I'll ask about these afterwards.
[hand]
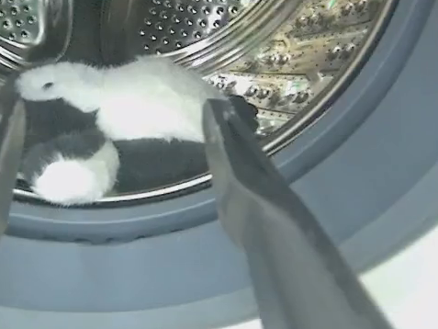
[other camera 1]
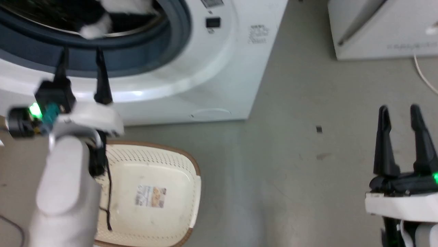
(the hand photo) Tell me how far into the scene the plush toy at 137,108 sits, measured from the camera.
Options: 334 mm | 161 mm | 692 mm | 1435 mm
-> 334 mm
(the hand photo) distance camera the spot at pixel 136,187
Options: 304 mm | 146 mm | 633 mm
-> 304 mm
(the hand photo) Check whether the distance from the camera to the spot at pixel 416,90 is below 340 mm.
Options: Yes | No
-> Yes
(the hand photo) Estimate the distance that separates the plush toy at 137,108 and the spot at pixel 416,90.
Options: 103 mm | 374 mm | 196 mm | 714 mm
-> 196 mm
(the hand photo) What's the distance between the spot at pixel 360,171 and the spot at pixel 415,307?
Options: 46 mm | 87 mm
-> 87 mm
